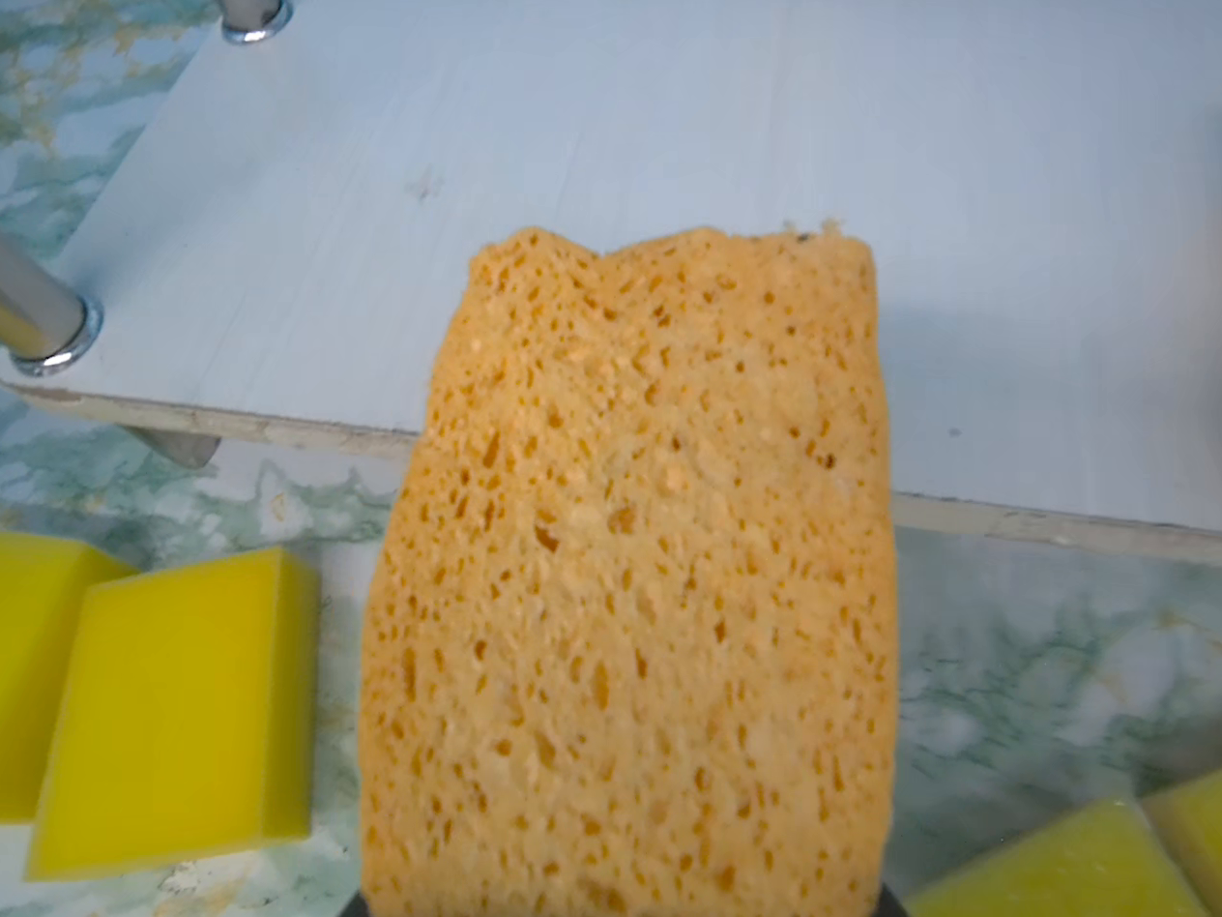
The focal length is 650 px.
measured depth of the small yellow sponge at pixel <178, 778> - 19 cm
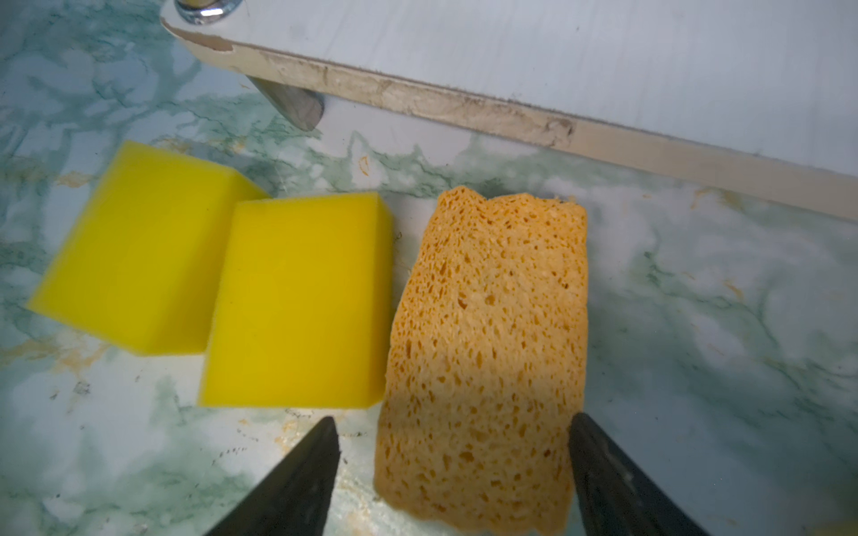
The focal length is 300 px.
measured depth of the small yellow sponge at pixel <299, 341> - 12 cm
